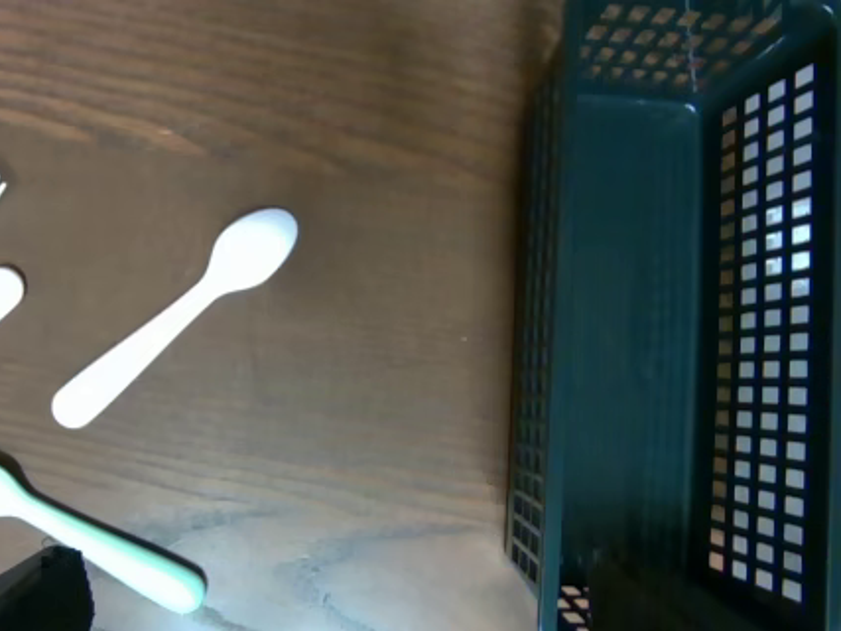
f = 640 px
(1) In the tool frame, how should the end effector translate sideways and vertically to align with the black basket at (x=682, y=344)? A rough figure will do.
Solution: It's 194 mm right and 76 mm down.
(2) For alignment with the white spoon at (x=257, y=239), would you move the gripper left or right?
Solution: left
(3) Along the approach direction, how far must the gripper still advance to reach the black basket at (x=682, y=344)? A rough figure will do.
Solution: About 247 mm, forward only.
